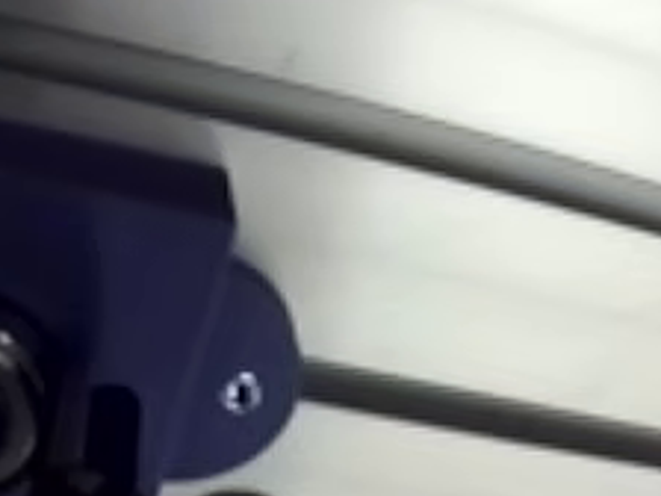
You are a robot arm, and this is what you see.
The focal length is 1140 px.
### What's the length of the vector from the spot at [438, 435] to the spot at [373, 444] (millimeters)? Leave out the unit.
13

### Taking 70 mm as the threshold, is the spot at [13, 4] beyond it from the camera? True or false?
True.

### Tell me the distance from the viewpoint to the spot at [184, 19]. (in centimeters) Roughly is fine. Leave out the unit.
18

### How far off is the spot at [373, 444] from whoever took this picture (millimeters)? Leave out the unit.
224

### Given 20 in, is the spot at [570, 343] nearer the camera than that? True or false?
True.

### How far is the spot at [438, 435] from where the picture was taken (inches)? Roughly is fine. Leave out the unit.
9

